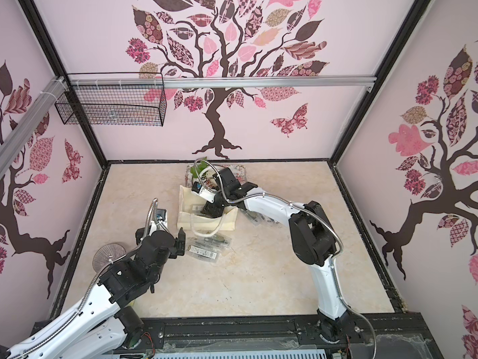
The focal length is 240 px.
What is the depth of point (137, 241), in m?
0.683
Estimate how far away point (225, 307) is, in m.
0.807
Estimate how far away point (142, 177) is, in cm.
117.1
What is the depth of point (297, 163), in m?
1.234
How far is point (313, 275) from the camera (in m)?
0.620
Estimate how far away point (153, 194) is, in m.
1.101
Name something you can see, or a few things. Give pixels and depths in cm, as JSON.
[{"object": "black wire basket", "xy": [87, 102], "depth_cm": 97.7}]
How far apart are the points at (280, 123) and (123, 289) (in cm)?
95.4
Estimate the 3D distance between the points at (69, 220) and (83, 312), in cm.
56.1
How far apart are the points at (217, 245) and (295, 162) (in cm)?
61.1
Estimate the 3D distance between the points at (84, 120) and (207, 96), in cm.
53.3
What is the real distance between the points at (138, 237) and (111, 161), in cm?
70.5
